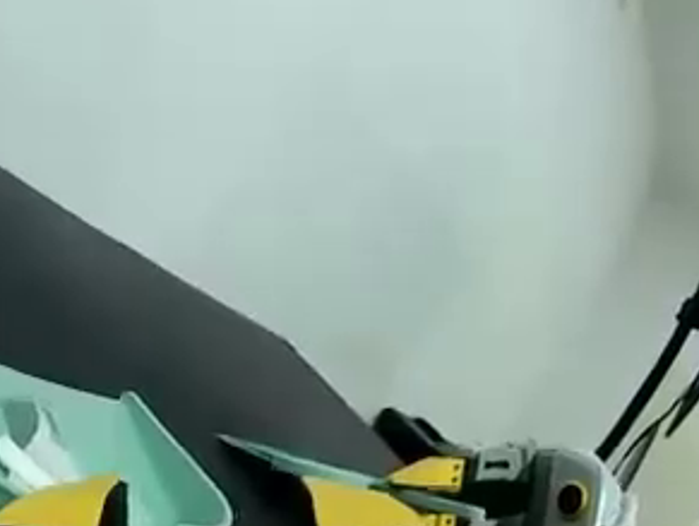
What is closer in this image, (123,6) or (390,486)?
(390,486)

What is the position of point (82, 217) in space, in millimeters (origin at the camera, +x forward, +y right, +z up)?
(616, -356, 63)

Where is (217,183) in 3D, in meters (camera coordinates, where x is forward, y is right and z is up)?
(0.737, -0.196, 0.119)

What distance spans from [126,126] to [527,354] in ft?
6.013

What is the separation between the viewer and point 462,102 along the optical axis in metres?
1.027

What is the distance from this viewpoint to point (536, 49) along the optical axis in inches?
44.61

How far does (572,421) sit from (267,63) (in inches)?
81.69

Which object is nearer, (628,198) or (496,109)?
(496,109)

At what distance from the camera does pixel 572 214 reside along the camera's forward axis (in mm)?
1680

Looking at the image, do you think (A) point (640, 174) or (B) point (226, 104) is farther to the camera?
(A) point (640, 174)

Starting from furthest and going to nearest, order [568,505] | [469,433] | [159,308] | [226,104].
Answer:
[469,433]
[226,104]
[159,308]
[568,505]

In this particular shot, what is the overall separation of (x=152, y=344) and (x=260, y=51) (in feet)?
1.540

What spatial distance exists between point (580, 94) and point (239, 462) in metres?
1.448

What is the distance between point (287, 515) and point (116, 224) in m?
0.501

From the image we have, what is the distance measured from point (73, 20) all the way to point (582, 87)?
137.9cm

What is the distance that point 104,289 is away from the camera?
438 millimetres

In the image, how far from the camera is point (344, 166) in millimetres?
888

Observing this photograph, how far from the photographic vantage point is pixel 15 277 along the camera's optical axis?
29.9 cm

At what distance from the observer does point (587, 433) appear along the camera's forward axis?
6.759 feet

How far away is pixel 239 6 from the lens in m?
0.629

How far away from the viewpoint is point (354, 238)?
3.245ft

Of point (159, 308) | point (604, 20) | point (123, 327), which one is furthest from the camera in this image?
point (604, 20)

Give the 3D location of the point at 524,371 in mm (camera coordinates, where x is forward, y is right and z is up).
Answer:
(2093, 782, -454)
